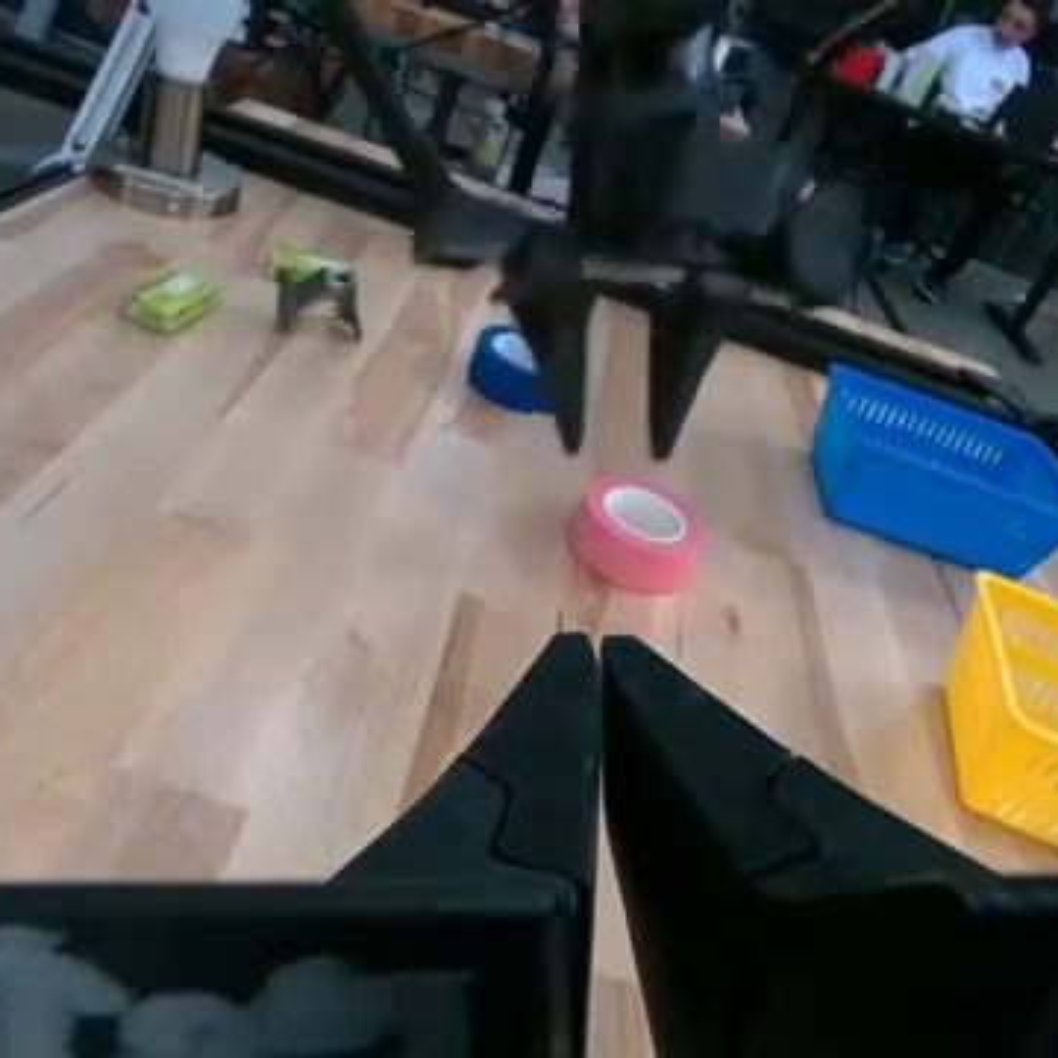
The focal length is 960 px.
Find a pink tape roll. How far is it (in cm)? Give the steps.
Position in the image: (633, 530)
Opposite edges: (580, 507), (696, 565)
Size in the image = sqrt((696 - 580)**2 + (565 - 507)**2) = 130 px
Physical size ~ 6.1 cm
Depth = focal length * physical size / size in the image = 960 * 6.1 / 130 = 45.0 cm
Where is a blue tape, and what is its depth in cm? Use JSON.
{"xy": [504, 371], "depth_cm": 54.7}
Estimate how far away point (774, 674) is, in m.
0.428
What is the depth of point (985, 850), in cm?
38.0
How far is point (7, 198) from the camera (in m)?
0.566
